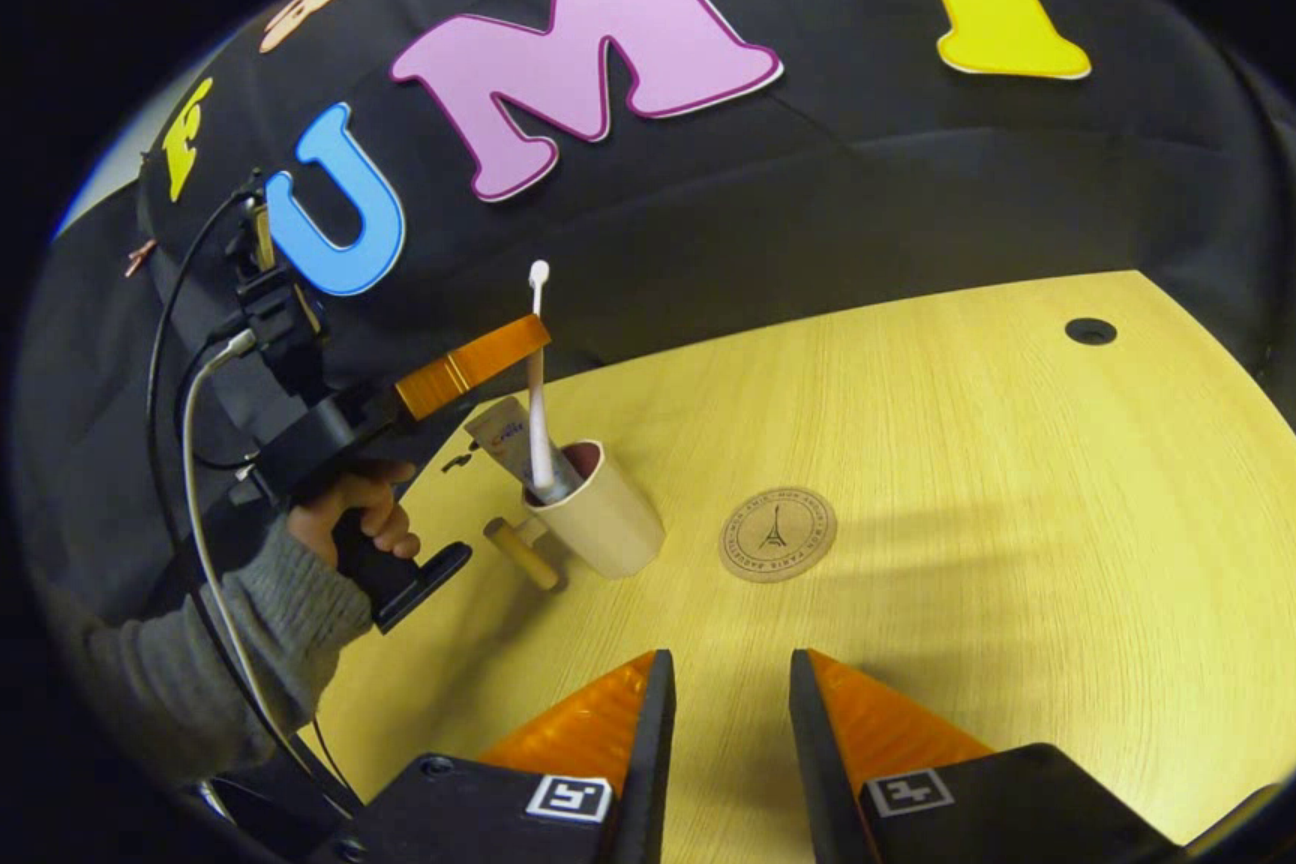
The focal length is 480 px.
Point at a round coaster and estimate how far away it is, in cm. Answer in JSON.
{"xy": [782, 527], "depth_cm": 35.0}
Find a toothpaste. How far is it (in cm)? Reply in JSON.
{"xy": [501, 425], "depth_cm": 32.1}
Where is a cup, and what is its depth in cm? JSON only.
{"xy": [602, 519], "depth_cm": 34.2}
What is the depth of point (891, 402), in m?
0.410
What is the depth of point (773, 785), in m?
0.199
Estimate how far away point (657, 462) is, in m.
0.484
